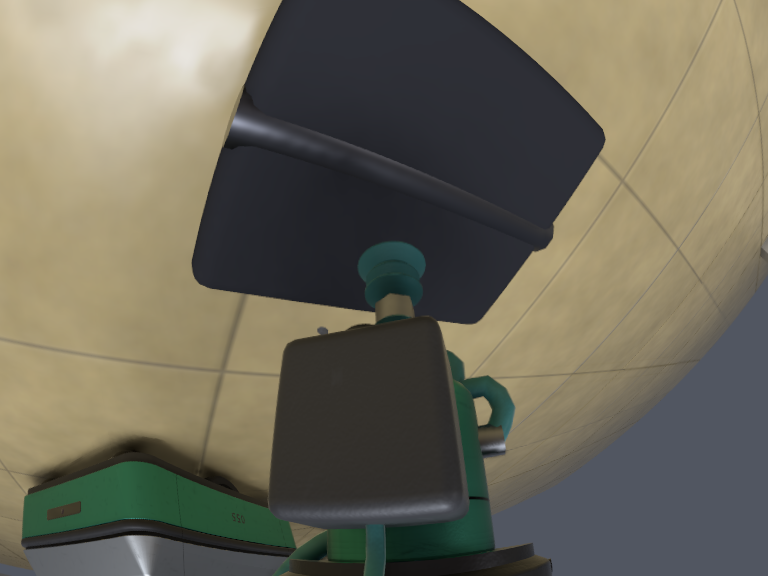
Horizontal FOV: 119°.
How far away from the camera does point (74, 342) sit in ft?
1.163

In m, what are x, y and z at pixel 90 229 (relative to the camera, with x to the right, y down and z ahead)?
(-0.296, -0.059, 0.286)

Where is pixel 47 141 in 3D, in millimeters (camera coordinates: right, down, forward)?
(-304, -132, 214)

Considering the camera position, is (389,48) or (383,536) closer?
(383,536)

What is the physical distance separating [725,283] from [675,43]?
5.692 ft

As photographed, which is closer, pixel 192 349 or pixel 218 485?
pixel 192 349

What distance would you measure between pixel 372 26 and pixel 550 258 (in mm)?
528

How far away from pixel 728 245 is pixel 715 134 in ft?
2.688

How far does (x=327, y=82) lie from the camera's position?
6.18 inches

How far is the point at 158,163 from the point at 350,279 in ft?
0.708

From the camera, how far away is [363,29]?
0.473 ft

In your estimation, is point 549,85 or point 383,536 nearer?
point 383,536

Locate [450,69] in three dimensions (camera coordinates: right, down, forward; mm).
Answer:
(36, -117, 171)

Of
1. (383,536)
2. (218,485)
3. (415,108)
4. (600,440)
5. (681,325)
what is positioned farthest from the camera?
(600,440)

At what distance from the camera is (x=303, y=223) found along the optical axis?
205 mm

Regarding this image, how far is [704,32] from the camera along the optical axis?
0.351 metres

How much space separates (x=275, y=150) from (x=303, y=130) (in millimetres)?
17

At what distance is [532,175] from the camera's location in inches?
9.46

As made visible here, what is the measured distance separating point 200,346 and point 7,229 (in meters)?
0.288

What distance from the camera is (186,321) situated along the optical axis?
1.331 feet

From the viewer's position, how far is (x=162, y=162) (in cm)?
28.1

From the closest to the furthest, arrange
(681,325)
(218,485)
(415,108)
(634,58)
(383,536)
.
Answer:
(383,536) → (415,108) → (634,58) → (218,485) → (681,325)

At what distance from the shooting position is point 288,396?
6.3 cm
